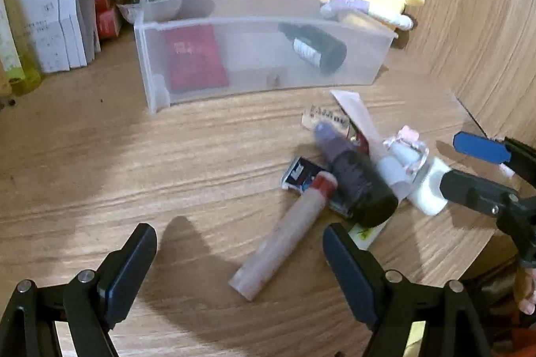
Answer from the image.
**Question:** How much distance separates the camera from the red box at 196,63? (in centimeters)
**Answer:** Approximately 17.2 centimeters

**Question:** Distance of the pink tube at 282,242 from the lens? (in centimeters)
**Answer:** Approximately 11.5 centimeters

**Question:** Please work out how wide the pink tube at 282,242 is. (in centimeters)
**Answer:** Approximately 1.5 centimeters

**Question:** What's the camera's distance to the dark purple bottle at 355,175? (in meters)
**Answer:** Approximately 0.123 meters

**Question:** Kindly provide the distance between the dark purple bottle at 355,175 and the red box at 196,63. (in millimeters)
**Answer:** Approximately 136 millimeters

